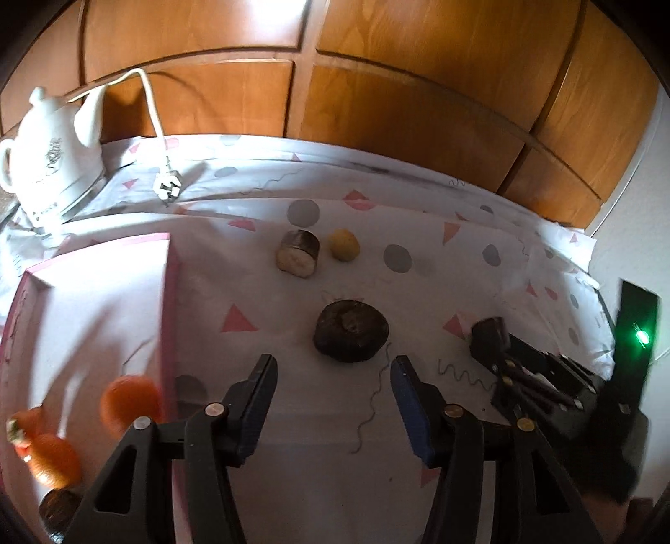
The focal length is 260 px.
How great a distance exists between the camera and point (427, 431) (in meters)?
0.068

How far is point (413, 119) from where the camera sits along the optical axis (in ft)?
0.971

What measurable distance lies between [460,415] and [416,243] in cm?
21.1

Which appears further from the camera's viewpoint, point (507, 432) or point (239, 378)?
point (239, 378)

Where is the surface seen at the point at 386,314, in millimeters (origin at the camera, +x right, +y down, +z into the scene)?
(44, 20, 204)

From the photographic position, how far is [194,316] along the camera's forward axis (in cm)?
16.1

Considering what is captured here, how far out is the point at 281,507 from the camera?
0.102 meters

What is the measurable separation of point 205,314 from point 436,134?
382 mm

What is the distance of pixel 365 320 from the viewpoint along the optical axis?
164 millimetres

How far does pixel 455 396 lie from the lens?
0.169m

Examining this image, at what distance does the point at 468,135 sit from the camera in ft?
1.007

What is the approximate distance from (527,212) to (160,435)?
59.4cm

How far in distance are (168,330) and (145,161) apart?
0.297 m

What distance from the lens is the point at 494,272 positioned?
266 mm

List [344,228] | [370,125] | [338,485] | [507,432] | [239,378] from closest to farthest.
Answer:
1. [507,432]
2. [338,485]
3. [239,378]
4. [344,228]
5. [370,125]

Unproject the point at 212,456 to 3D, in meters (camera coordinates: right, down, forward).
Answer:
(-0.032, 0.044, 0.053)

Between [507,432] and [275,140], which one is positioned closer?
[507,432]

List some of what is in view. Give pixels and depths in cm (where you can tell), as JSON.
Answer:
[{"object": "white kettle", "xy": [45, 163]}, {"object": "dark round fruit", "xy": [350, 331], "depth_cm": 15.9}, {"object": "pink-rimmed white tray", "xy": [169, 293], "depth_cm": 14.5}, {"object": "small yellow fruit", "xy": [344, 245], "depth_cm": 22.0}]
